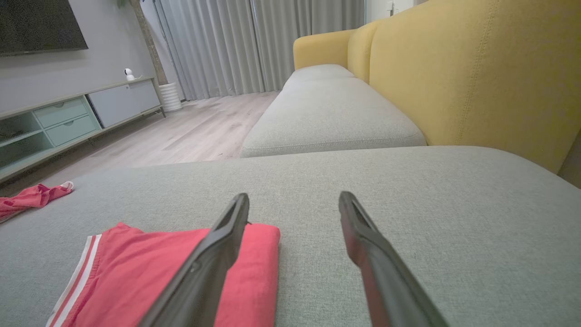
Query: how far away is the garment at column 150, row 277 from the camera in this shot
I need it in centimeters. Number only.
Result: 19.8
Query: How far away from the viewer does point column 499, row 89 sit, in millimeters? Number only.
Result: 454
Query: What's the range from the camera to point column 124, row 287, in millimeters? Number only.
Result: 195
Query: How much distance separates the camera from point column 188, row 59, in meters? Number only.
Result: 3.585
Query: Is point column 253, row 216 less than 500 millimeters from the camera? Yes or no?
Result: Yes
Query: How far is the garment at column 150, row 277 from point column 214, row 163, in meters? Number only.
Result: 0.334
